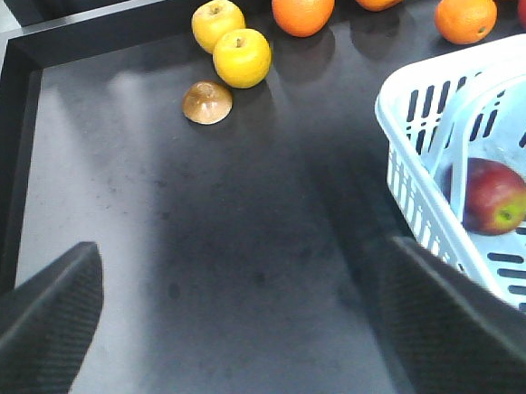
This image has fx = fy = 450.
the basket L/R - Right
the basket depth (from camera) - 29.9 cm
